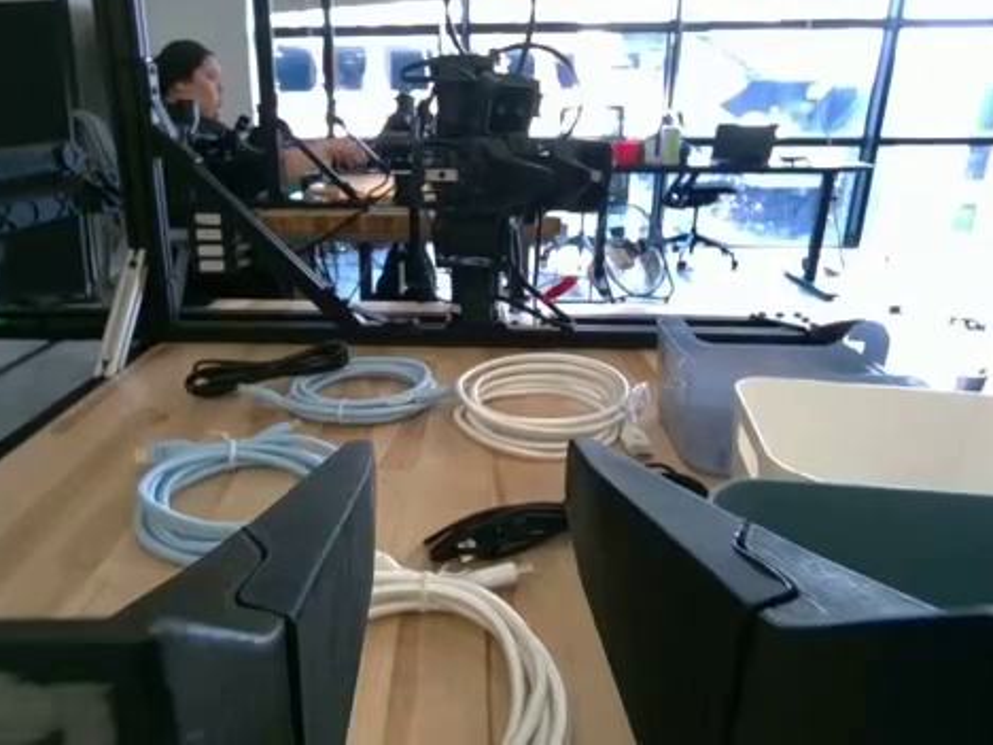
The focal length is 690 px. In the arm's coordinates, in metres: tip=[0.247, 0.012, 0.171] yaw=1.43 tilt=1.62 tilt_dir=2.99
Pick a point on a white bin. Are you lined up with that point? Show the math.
White bin: pixel (828, 434)
Going straight down, the gripper lands: below the picture
Offset right in the picture: about 0.246 m
Offset up in the picture: about 0.304 m
Picture right, in the arm's axes = (cos(yaw), sin(yaw)) = (cos(1.43), sin(1.43)) = (0.140, 0.990)
Picture up, in the arm's axes = (-sin(yaw), cos(yaw)) = (-0.990, 0.140)
Move = offset right * picture right + offset up * picture up = 0.246 * (0.140, 0.990) + 0.304 * (-0.990, 0.140) = (-0.267, 0.286) m
New position = tip + move = (0.247, 0.012) + (-0.267, 0.286) = (-0.020, 0.298) m
Length of the move = sqrt((-0.267)^2 + 0.286^2) = 0.391 m
Lined up (within 0.02 m)? 0.391 >= 0.02, so no
